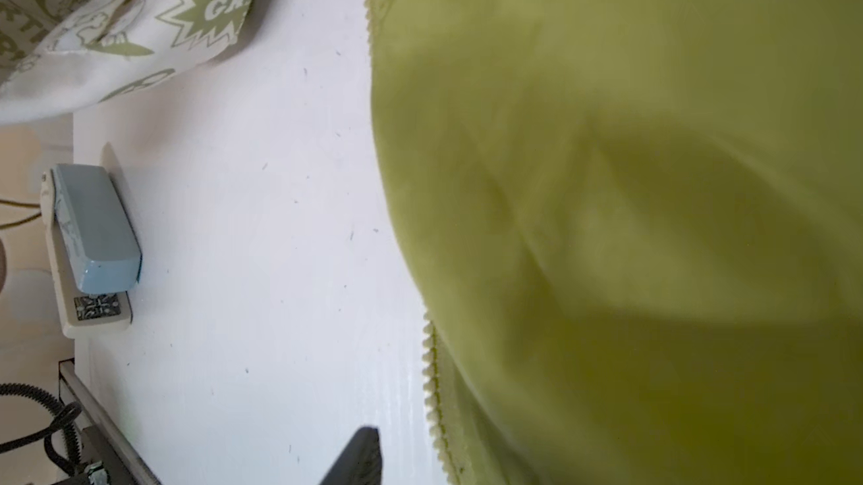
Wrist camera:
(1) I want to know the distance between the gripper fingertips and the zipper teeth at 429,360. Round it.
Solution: The zipper teeth at 429,360 is 4 cm away.
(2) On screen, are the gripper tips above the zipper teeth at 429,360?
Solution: No.
